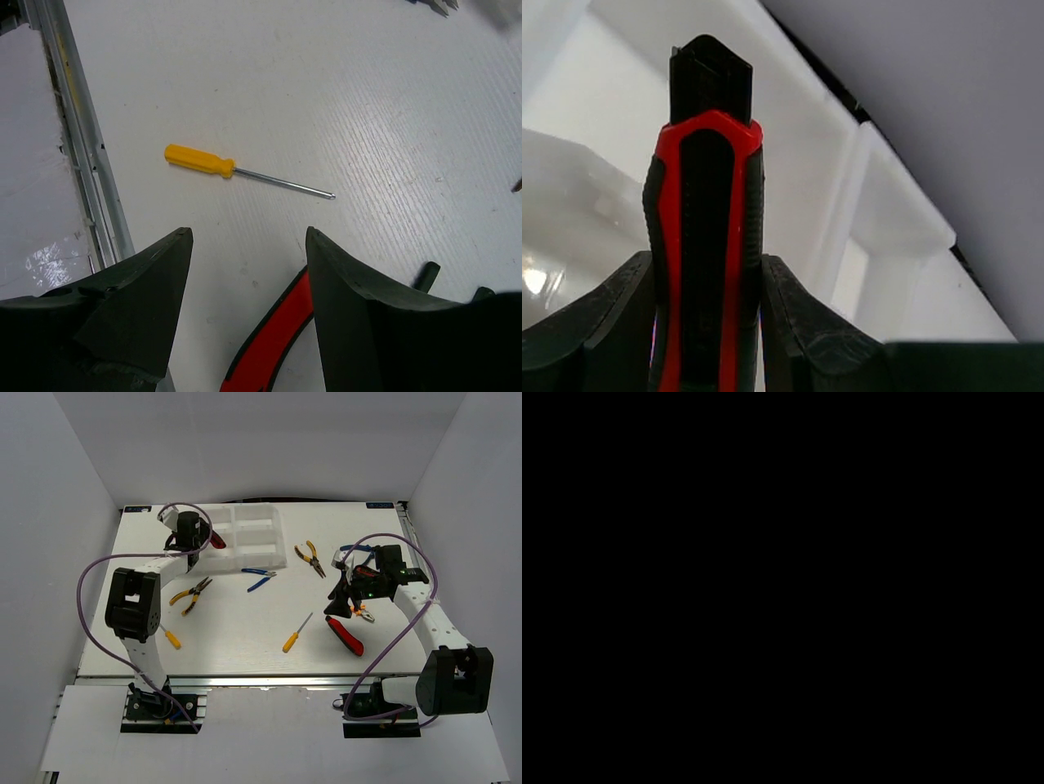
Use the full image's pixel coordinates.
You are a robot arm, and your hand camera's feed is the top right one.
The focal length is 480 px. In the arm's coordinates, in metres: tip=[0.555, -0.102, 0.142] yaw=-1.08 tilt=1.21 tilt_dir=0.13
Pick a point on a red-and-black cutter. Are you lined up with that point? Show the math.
Red-and-black cutter: at (707, 195)
Going straight down, the gripper lands at: (550, 275)
Gap right in the image ≈ -0.020 m, after correcting for the viewing angle (in raw pixels, the point is right of the landing spot)
Gap up in the image ≈ 0.016 m
Image right, in the arm's axes = (cos(yaw), sin(yaw)) = (cos(-1.08), sin(-1.08)) = (0.471, -0.882)
Image up, in the arm's axes = (-sin(yaw), cos(yaw)) = (0.882, 0.471)
Move = gap right × image right + gap up × image up = -0.020 × (0.471, -0.882) + 0.016 × (0.882, 0.471) = (0.005, 0.025) m
Goal = tip + move = (0.555, -0.102) + (0.005, 0.025) = (0.560, -0.077) m
Length of the move = √(0.005² + 0.025²) = 0.025 m
Lined up (within 0.02 m)? 0.025 ≥ 0.02, so no
